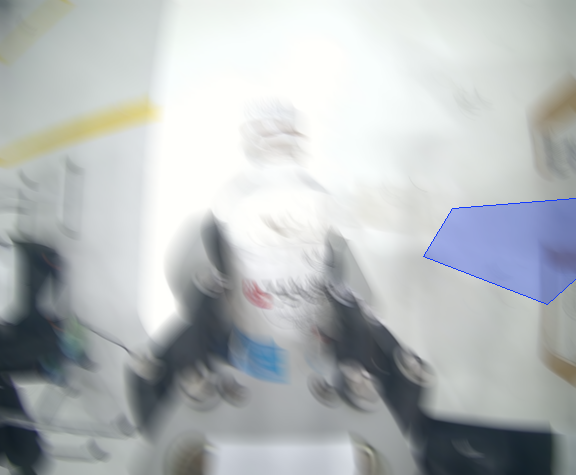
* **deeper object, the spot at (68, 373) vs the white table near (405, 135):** The spot at (68, 373)
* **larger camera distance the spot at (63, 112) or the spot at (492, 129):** The spot at (63, 112)
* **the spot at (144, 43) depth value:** 115.0 cm
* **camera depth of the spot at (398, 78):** 21.6 cm
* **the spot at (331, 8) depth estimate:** 23.9 cm
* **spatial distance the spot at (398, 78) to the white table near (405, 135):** 6.3 cm
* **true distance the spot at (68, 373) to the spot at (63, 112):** 173.8 cm
